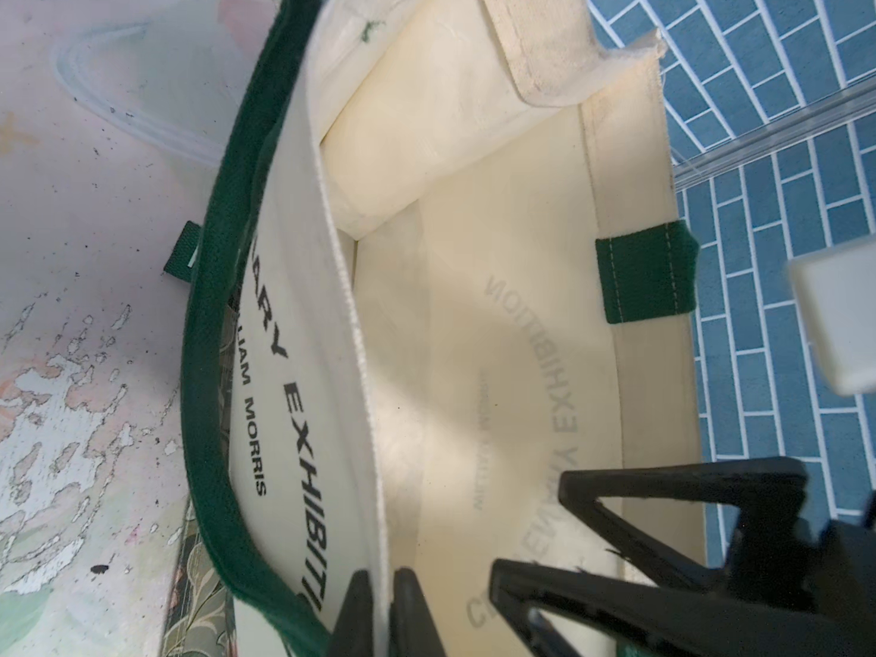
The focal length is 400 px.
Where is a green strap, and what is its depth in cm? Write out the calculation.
Pixel: (648, 261)
Edge pixels: (644, 229), (657, 316)
Span in pixels = √((657 - 644)² + (316 - 229)²) = 88 px
True span ≈ 3.7 cm
Distance = focal length · true span / span in pixels = 400 · 3.7 / 88 = 16.8 cm
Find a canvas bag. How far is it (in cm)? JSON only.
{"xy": [465, 353], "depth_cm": 24.7}
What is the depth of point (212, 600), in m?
0.243
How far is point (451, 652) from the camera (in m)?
0.207
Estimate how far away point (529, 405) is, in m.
0.224
